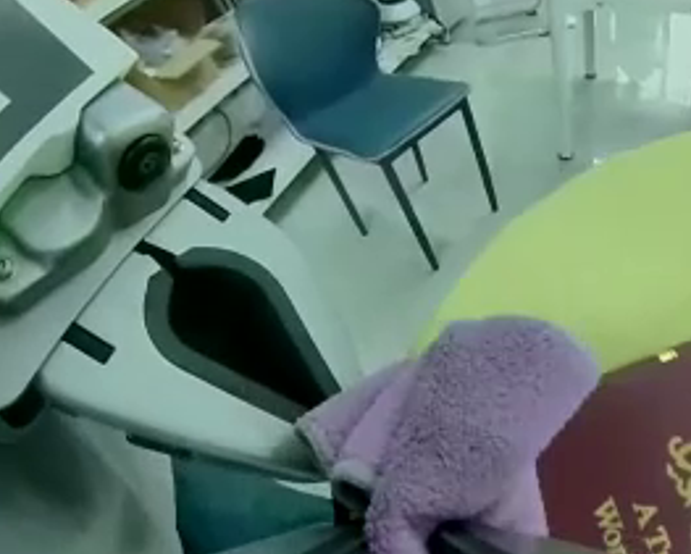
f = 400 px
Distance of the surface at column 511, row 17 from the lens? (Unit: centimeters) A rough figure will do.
Around 233 cm.
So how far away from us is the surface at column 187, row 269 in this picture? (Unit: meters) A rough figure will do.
Around 0.13 m.
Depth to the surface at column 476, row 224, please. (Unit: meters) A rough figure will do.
Around 1.27 m.
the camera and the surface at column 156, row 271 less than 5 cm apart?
No.
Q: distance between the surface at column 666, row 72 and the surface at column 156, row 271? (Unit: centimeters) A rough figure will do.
Around 231 cm.
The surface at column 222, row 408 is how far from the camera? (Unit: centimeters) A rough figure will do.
Around 11 cm.
